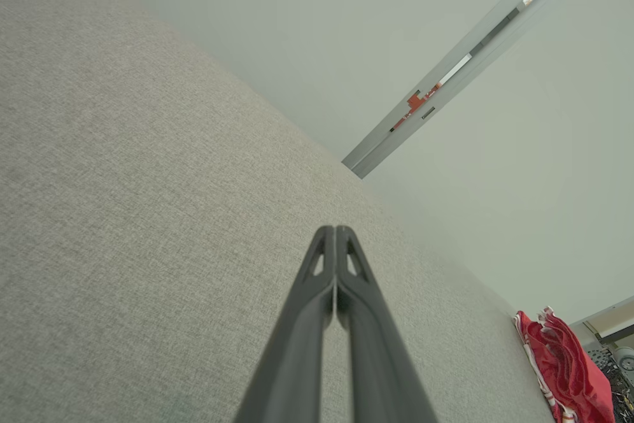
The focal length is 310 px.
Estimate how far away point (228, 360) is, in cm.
18.8
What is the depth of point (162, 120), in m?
0.268
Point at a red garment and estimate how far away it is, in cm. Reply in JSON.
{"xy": [575, 386], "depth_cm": 43.3}
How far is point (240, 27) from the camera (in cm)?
66.5
